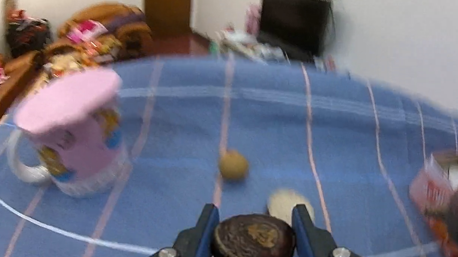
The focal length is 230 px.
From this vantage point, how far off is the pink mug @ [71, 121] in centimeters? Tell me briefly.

Estimated at 11.3 centimetres.

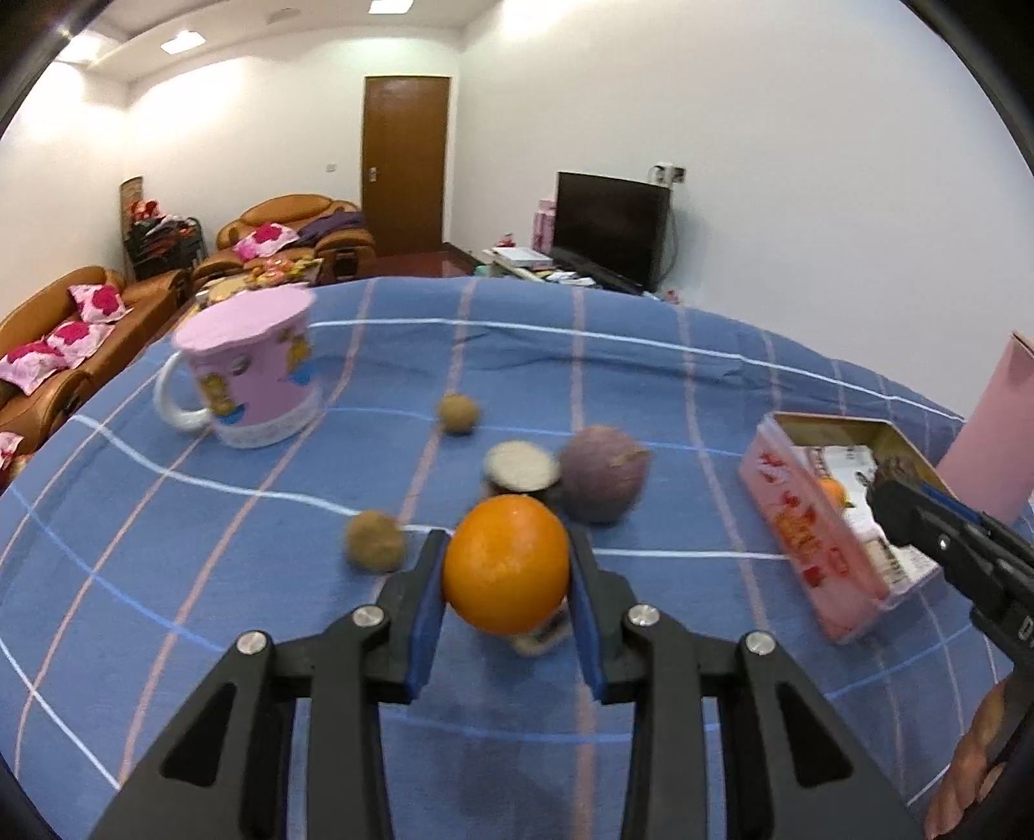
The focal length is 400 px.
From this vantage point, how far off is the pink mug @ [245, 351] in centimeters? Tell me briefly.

Estimated at 18.5 centimetres.

